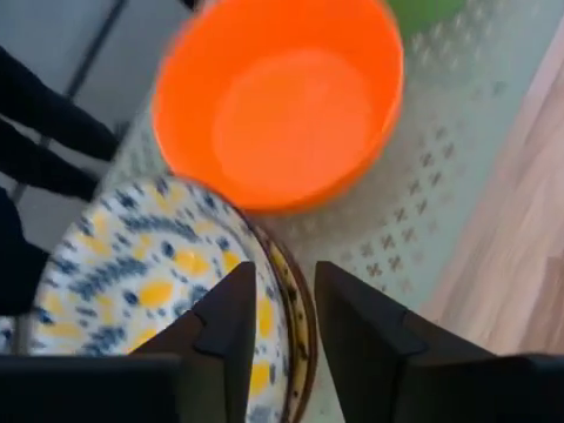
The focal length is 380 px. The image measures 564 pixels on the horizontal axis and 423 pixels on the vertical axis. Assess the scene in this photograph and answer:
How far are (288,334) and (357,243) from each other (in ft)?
0.302

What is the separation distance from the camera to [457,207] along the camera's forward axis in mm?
195

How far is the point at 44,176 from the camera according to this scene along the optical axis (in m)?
1.117

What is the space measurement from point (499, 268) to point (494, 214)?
4.3 cm

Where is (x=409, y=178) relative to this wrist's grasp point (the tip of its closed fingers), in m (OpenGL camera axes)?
(0.065, 0.038, -0.095)

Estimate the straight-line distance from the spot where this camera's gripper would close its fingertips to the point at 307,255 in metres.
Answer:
0.101

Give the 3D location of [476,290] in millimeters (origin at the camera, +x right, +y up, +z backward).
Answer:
(150, -62, -305)

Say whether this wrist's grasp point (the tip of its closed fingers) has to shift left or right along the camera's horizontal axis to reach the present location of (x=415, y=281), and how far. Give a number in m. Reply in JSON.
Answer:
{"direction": "right", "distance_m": 0.063}

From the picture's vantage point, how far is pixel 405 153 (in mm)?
209

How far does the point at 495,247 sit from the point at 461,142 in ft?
0.475

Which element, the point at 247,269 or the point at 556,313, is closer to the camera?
the point at 247,269

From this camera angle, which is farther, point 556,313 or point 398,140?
point 556,313

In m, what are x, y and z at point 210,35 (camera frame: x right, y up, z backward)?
(-0.038, 0.093, -0.199)

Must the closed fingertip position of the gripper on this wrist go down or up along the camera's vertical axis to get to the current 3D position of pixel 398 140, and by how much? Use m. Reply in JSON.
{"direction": "up", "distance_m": 0.059}

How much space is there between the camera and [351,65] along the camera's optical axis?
0.633 feet

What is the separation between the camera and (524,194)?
12.30 inches

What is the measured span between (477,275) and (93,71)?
168.2 centimetres

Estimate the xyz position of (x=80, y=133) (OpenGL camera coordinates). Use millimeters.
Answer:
(-607, 235, -1100)

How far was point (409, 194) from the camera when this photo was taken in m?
0.203

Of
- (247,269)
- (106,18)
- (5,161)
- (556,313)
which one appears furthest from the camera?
(106,18)

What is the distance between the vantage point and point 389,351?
6.3 centimetres

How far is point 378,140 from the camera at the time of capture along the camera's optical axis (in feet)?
0.558

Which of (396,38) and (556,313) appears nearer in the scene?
(396,38)

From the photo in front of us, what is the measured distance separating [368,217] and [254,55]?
108mm

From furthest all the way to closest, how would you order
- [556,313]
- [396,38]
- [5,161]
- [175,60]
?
[5,161]
[556,313]
[175,60]
[396,38]

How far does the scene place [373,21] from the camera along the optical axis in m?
0.170

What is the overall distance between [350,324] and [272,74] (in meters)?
0.168
